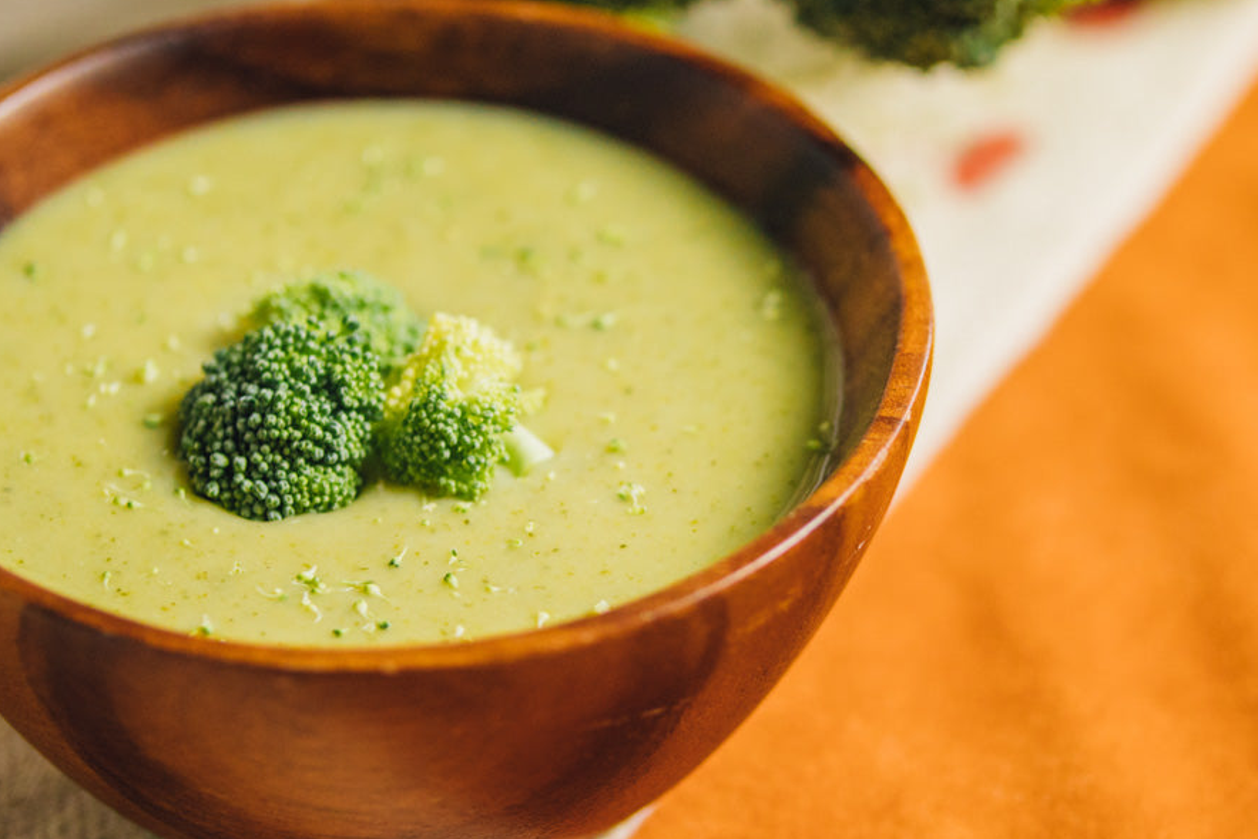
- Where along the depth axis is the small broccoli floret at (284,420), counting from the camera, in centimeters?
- about 33.2 cm
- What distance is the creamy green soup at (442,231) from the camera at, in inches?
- about 15.4 in
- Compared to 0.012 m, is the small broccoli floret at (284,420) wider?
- yep
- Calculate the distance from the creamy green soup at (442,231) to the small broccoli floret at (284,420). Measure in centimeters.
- about 6.8 cm
